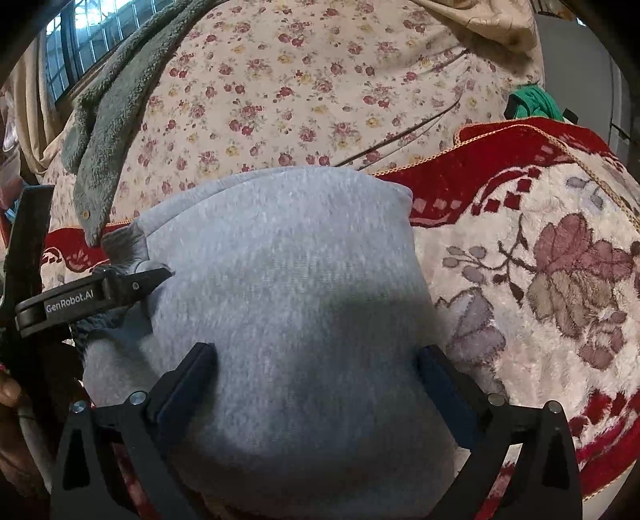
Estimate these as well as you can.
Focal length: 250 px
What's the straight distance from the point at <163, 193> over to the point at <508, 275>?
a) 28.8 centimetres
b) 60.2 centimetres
b) 60.2 centimetres
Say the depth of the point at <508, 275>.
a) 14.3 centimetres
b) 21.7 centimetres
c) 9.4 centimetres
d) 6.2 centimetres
b) 21.7 centimetres
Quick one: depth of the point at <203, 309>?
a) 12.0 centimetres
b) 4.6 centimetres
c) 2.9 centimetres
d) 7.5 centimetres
a) 12.0 centimetres
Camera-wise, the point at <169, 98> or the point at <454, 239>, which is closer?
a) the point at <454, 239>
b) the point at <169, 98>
a) the point at <454, 239>
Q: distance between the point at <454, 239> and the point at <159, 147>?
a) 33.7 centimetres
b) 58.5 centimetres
b) 58.5 centimetres
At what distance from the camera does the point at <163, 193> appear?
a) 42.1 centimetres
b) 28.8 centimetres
a) 42.1 centimetres
